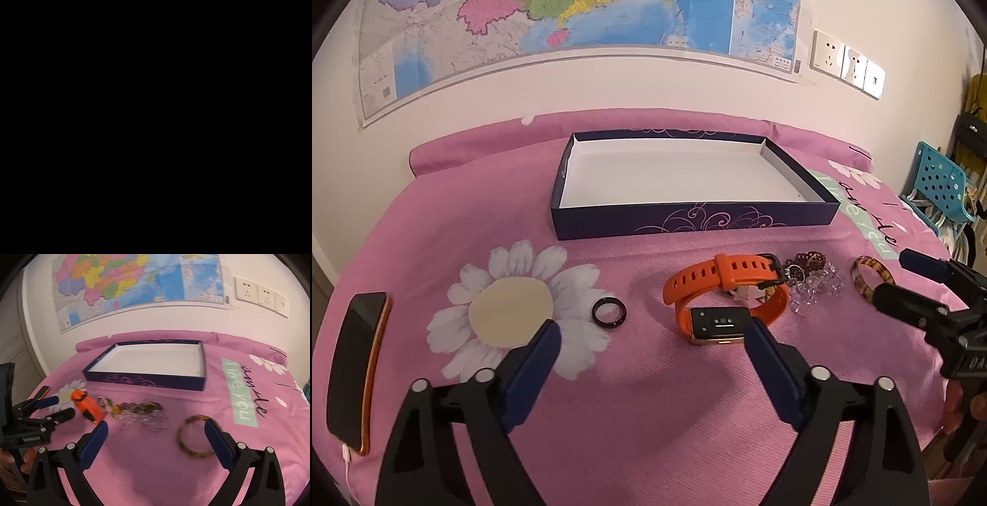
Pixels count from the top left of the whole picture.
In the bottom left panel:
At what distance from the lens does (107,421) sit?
0.589 ft

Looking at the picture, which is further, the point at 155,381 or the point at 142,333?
the point at 142,333

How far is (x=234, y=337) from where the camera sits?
319 millimetres

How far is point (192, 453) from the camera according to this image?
0.126 meters

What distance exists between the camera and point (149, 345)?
1.203ft

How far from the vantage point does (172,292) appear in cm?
30.2

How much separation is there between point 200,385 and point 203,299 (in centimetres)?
31.0

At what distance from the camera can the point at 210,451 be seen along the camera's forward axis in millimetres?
123

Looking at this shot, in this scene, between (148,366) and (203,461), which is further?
(148,366)

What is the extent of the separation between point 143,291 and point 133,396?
37.4 centimetres

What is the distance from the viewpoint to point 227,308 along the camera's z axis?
0.275 m

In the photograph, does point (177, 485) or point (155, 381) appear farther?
point (155, 381)

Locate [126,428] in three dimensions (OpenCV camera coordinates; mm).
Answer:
(-43, 60, 167)

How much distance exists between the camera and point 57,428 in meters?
0.169

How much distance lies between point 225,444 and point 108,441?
151mm

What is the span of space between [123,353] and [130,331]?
139 millimetres

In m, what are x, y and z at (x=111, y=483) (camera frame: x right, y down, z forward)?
(-0.054, 0.117, 0.103)
